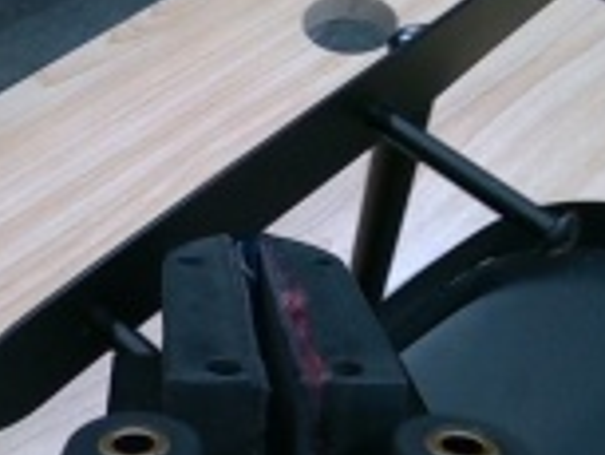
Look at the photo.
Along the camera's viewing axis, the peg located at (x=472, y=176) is 16 cm out.
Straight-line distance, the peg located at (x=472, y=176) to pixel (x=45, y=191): 27 cm.
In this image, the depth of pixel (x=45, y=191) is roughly 38 cm.
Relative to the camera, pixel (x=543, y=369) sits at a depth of 34 cm.
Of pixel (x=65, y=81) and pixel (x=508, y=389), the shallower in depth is pixel (x=508, y=389).
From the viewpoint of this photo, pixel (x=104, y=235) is 37 cm away.
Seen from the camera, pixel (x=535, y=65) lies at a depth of 45 cm.
